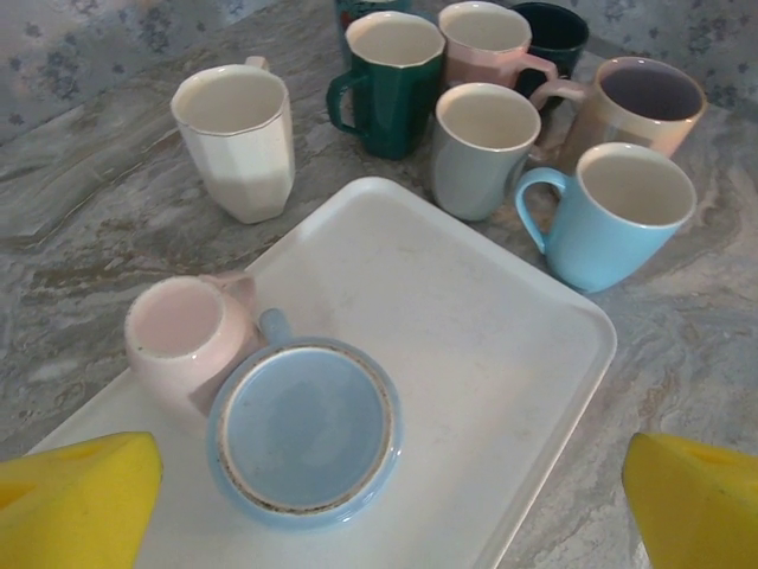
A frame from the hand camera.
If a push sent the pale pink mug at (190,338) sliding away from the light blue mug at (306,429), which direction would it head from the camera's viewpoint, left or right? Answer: Left.
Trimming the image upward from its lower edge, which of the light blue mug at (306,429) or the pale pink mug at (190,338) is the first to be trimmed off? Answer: The light blue mug.
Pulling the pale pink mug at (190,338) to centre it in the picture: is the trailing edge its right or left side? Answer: Left.
